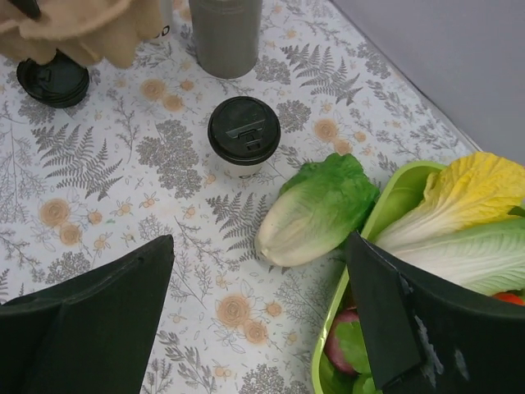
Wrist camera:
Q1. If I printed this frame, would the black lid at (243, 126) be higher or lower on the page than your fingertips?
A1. higher

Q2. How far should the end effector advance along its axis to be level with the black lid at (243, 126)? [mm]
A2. 235

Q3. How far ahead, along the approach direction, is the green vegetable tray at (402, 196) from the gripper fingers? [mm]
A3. 245

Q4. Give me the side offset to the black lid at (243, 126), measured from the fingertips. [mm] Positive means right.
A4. -23

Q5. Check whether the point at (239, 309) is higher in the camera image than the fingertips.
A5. no

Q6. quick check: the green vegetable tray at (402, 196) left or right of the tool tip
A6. right

